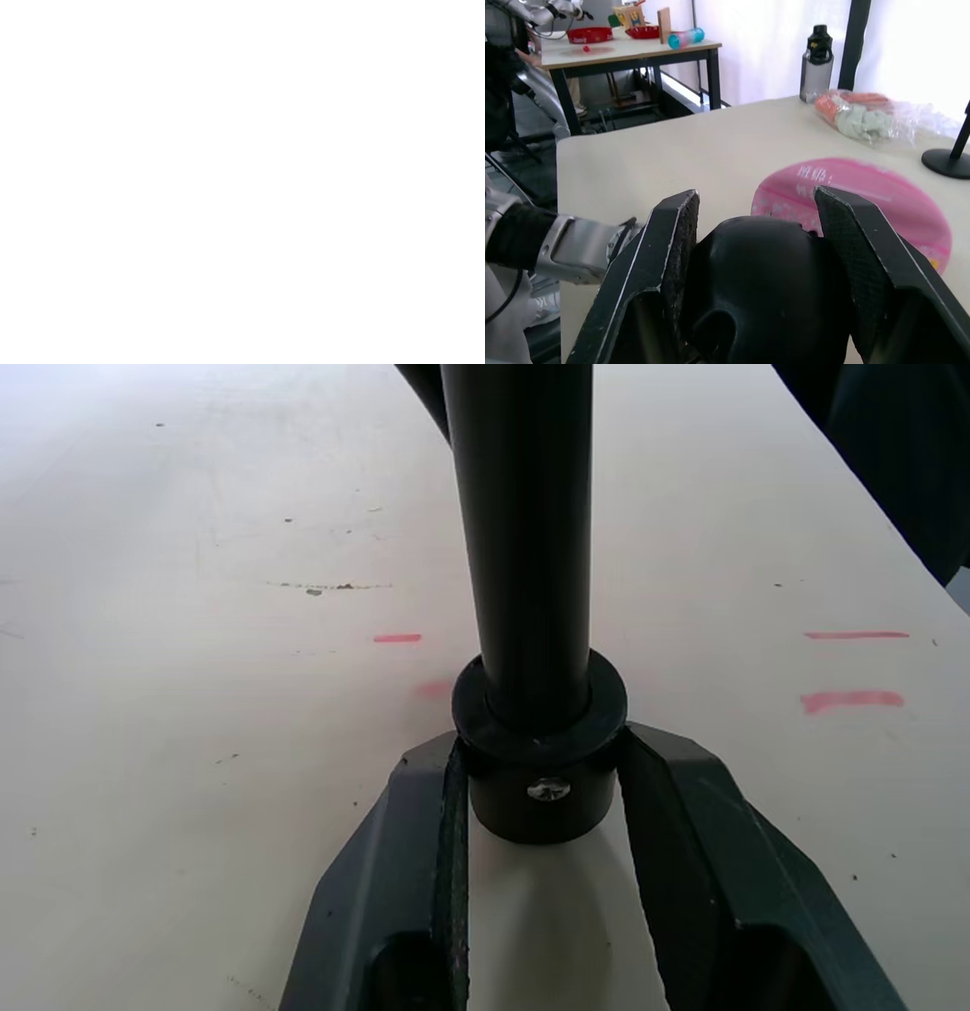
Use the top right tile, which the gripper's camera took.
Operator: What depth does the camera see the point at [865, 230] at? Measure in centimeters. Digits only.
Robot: 6.5
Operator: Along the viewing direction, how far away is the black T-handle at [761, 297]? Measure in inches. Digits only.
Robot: 2.5
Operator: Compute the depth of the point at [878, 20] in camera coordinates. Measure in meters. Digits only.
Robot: 0.864
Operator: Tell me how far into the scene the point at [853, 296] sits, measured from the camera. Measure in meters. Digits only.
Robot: 0.069
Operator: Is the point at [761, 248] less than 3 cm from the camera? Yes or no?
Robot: no
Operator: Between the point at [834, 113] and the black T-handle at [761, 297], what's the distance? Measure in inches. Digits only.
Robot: 27.1
